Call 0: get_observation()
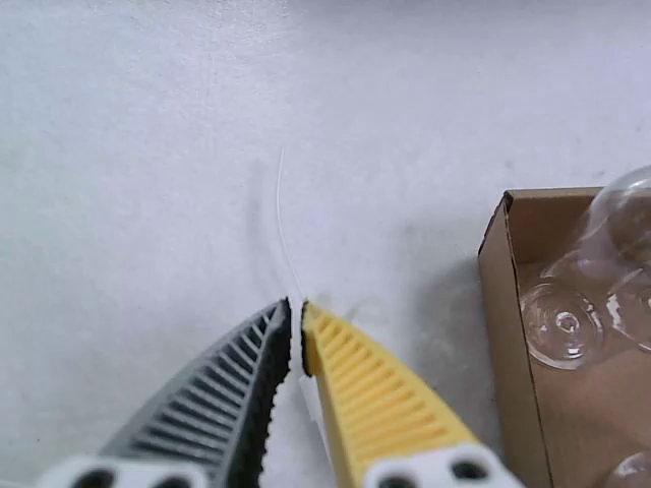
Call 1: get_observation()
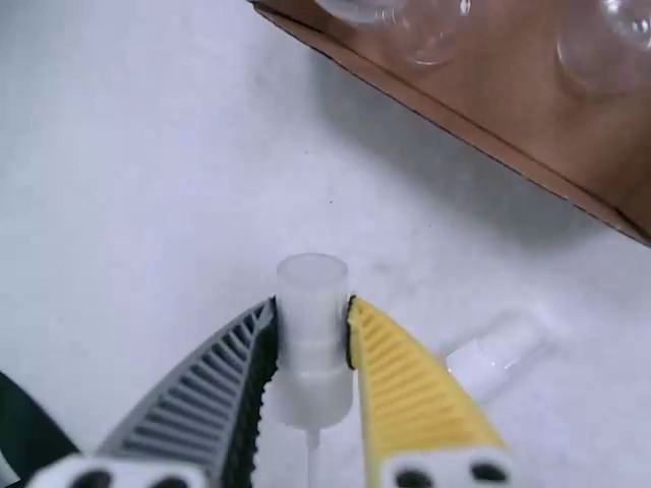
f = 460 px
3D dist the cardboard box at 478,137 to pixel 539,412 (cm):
12.0
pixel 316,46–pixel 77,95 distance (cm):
15.4
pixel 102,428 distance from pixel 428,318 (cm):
23.4
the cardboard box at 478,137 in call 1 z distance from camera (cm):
16.8
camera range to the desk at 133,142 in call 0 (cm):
24.7
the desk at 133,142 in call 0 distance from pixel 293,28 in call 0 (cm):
12.0
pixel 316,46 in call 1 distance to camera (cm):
16.6
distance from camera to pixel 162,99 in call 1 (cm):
23.0
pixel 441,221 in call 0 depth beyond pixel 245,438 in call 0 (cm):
13.5
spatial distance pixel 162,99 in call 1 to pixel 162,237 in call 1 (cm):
7.2
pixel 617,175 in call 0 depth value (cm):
23.0
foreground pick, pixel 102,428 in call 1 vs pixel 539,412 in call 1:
pixel 539,412 in call 1
